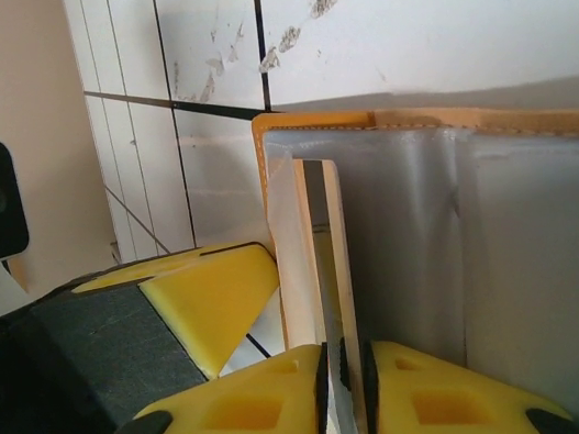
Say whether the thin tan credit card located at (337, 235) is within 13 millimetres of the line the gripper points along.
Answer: no
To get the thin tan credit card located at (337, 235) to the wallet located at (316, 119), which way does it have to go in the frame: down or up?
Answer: up
